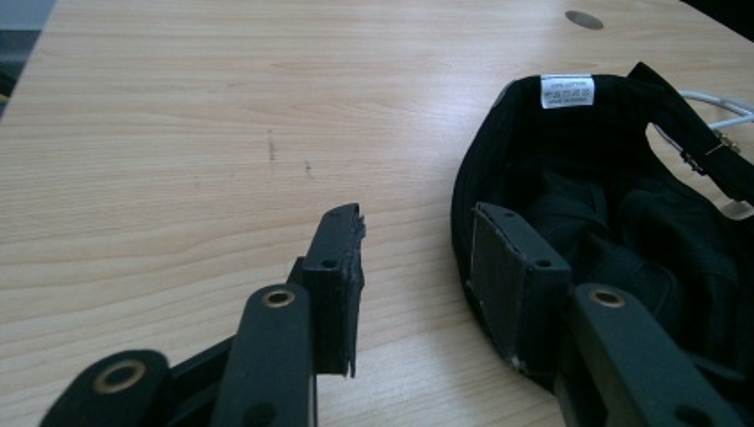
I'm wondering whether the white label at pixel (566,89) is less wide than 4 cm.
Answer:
Yep
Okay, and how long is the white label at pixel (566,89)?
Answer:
1.2 in
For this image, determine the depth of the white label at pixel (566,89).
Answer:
8.8 in
